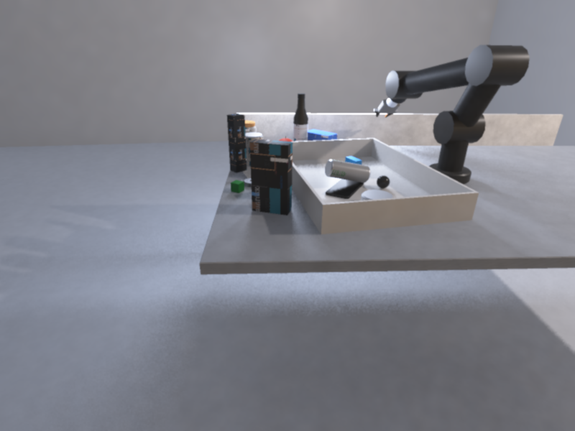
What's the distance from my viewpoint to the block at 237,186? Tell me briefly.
The block at 237,186 sits about 104.2 cm away.

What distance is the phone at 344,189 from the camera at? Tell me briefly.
The depth is 105.9 cm.

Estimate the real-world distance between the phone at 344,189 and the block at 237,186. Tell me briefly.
31.8 cm

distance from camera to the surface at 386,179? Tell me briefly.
Roughly 106.9 cm.

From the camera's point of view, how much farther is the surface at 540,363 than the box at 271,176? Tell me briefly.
It's 39.4 cm deeper.

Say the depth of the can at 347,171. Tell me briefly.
Roughly 105.9 cm from the viewpoint.

